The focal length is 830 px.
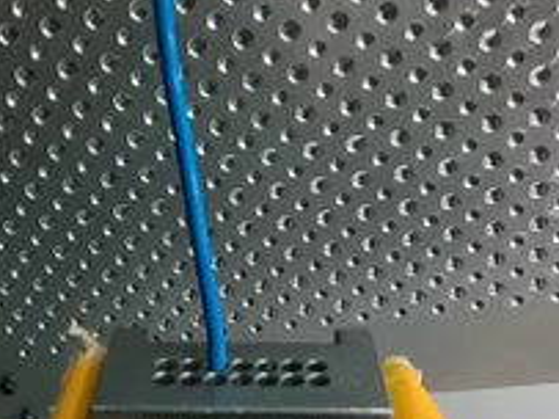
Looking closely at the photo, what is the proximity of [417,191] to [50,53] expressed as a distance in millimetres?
174

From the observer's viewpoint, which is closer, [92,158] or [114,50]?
[114,50]

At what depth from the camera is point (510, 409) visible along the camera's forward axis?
48.2 cm

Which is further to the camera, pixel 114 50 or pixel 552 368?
pixel 552 368

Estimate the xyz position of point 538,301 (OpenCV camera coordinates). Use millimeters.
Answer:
(129, 46, 422)

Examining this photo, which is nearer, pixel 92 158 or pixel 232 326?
pixel 92 158

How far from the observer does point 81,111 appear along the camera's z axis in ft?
1.226

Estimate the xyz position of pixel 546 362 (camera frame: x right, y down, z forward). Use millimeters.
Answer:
(142, 82, 448)

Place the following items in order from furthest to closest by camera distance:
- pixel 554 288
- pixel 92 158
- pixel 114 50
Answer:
pixel 554 288 > pixel 92 158 > pixel 114 50

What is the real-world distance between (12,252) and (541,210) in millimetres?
262

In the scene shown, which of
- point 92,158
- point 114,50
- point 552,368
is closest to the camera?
point 114,50

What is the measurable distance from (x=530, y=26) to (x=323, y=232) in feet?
0.430

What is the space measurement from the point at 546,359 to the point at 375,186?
0.146 metres

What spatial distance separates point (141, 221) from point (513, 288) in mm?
188

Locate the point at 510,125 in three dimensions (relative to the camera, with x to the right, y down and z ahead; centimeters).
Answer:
(9.8, -3.5, 36.4)

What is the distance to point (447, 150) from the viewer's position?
0.372 metres

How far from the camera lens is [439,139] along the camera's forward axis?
1.212 ft

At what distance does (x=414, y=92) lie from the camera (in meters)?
0.356

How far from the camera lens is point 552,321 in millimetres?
429

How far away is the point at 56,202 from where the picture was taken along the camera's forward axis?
40.8cm

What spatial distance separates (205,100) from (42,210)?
0.353 ft

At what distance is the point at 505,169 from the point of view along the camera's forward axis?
37.6 centimetres

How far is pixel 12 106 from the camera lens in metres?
0.370
